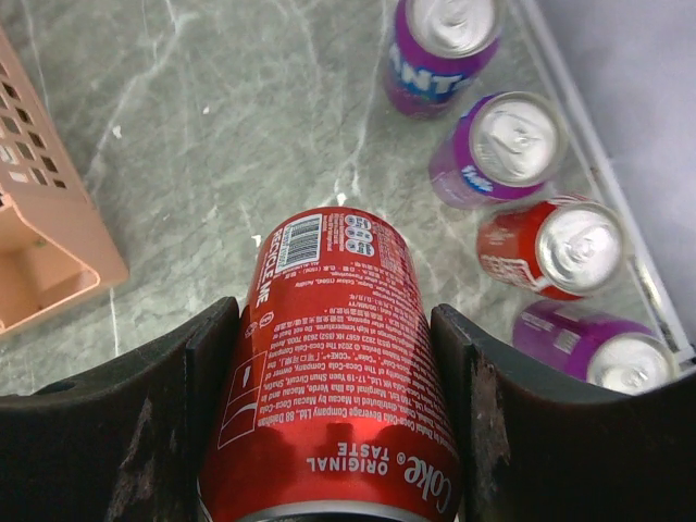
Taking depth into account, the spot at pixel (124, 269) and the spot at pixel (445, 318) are 0.316 metres apart.
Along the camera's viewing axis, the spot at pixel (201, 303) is 0.360 metres out.
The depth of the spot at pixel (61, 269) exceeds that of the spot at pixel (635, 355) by 0.105 metres.
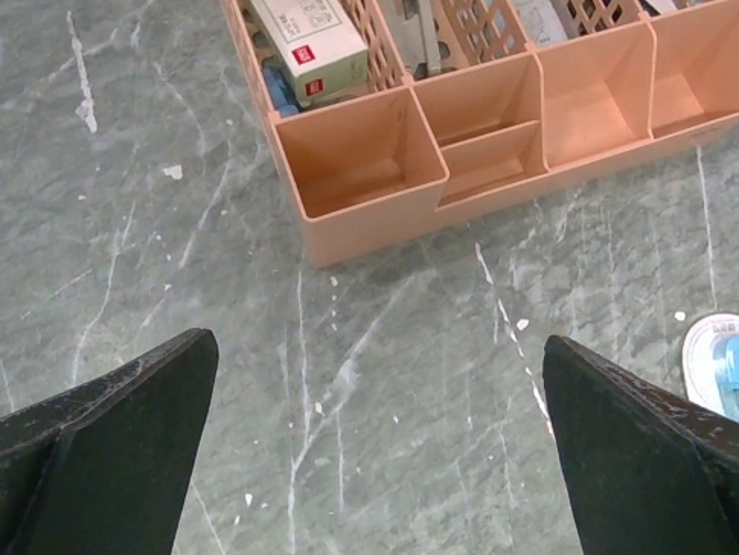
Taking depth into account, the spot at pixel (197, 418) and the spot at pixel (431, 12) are 0.403 metres apart.
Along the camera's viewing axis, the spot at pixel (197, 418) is 0.138 metres out.
